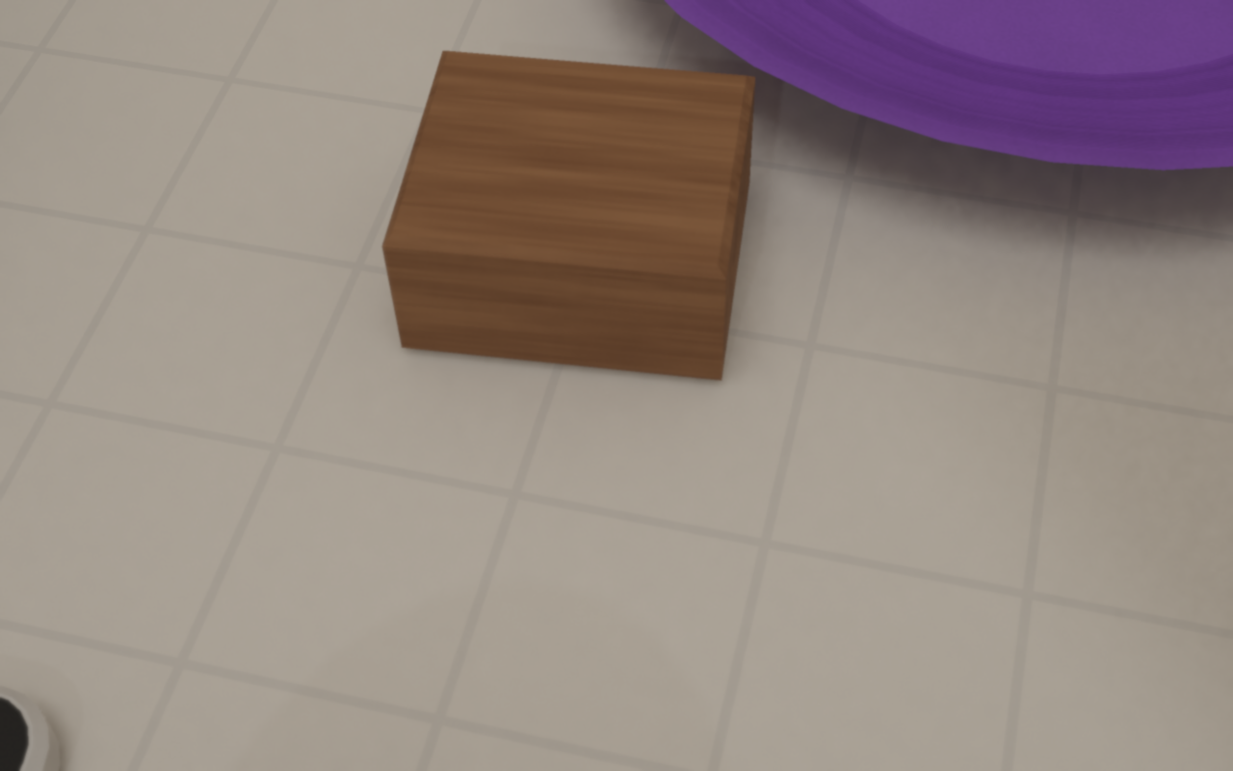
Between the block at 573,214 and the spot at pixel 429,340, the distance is 3.1 cm.
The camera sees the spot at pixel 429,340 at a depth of 25.7 cm.
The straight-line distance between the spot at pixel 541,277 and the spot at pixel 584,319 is 1.0 cm.
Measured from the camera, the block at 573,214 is 24.3 cm away.
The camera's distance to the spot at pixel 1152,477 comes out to 24.4 cm.
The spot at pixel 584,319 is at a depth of 24.8 cm.
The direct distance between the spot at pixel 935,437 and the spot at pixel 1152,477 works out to 3.1 cm.
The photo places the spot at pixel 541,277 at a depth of 24.2 cm.
